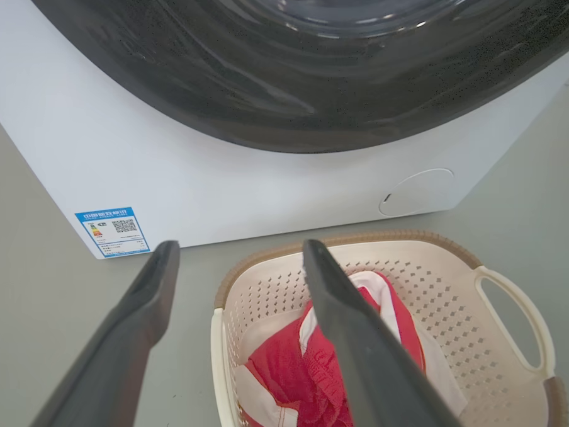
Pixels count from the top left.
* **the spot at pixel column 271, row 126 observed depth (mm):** 281
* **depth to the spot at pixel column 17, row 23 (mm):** 184
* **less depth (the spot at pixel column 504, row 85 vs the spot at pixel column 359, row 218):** spot at pixel column 504, row 85
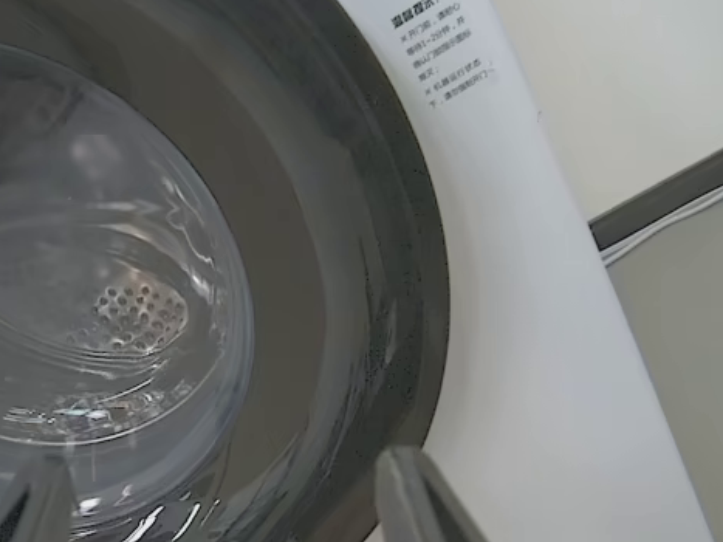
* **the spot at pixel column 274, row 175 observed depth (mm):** 362
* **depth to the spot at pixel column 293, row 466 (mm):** 426
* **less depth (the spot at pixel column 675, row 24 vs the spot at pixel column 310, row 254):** spot at pixel column 310, row 254
